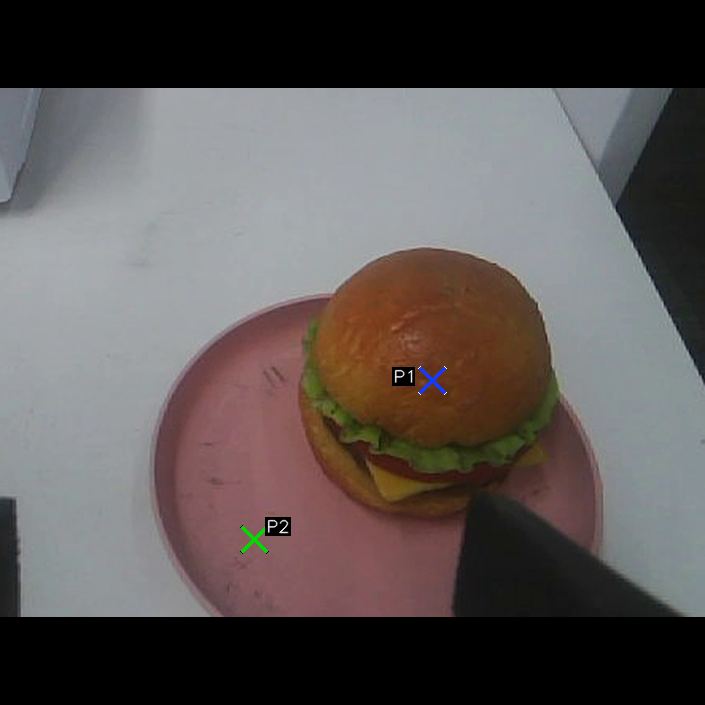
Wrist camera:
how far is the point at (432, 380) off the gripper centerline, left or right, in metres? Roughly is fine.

right 0.08

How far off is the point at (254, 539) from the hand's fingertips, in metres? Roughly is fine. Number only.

0.26

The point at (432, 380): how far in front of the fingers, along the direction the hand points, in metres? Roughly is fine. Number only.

0.20

